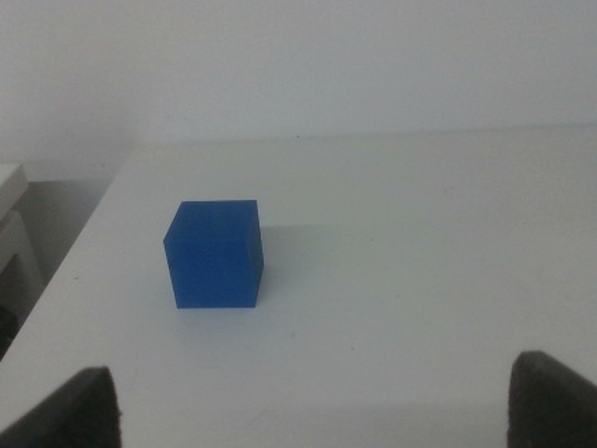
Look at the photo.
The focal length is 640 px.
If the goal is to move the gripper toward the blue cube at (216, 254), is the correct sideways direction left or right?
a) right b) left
b
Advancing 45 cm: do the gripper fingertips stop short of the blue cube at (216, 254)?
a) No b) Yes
a
